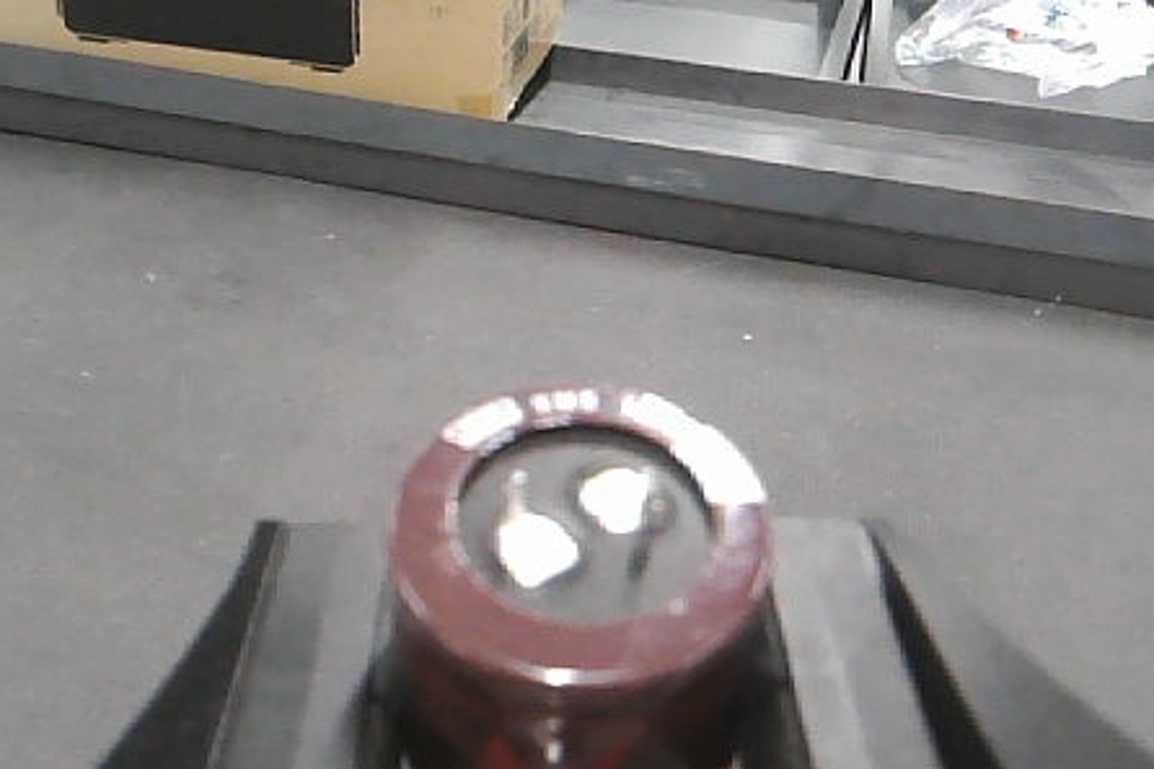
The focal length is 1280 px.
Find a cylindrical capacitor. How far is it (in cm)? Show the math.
Location: (580, 529)
Edges: (394, 658), (751, 658)
Span in pixels = 751 - 394 = 357 px
Actual span ≈ 2.6 cm
Distance from the camera = focal length · actual span / span in pixels = 1280 · 2.6 / 357 = 9.3 cm
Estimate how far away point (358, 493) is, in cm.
68.7
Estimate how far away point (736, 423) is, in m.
0.760
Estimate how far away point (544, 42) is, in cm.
112.9
